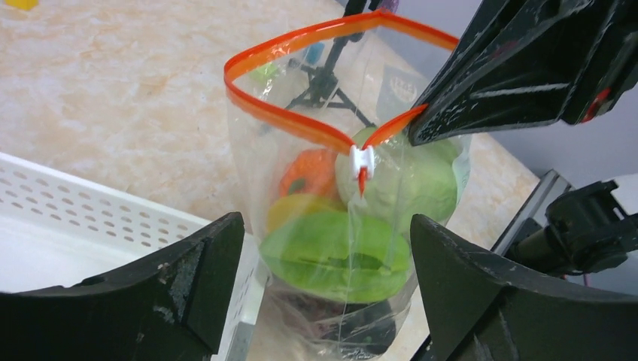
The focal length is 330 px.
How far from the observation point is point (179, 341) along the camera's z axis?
86 millimetres

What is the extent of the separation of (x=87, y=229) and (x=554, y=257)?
1.698 ft

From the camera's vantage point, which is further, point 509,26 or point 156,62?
point 156,62

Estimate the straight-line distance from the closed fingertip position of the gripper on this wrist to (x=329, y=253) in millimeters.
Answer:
46

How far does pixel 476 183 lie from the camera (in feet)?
1.836

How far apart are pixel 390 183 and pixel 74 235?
283 millimetres

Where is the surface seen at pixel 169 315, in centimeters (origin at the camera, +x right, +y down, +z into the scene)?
(-3.9, 3.4, 8.1)

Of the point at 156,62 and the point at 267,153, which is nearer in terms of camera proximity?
the point at 267,153

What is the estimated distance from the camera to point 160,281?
77 mm

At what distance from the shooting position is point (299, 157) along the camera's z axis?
0.169 m

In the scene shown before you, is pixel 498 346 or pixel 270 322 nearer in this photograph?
pixel 498 346

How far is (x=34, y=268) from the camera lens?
0.860ft

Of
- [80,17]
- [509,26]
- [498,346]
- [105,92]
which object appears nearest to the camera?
[498,346]

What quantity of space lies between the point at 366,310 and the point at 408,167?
10.5cm

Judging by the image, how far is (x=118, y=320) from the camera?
61 millimetres

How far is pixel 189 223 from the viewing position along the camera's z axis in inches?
9.52

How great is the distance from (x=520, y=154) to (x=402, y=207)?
2.191 feet

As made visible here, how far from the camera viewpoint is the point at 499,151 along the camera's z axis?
656 millimetres

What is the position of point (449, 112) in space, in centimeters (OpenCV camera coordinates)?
(6.5, -3.5, 16.7)

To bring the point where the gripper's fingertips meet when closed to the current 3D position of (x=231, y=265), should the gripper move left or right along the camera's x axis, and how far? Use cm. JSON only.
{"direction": "left", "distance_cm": 3.7}

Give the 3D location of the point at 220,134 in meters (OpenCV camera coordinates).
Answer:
(-0.134, -0.059, 0.420)

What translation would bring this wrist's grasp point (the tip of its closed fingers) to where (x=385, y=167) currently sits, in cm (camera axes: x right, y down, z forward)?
(3.1, -2.6, 1.5)

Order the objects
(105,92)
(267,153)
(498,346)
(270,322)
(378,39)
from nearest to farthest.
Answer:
(498,346) → (267,153) → (378,39) → (270,322) → (105,92)

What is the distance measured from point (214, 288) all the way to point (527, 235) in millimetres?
535

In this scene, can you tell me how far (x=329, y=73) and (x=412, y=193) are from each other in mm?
122

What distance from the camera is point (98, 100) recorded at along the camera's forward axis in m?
0.383

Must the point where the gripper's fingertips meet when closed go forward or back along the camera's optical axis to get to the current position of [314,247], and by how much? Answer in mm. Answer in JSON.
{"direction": "forward", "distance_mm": 42}
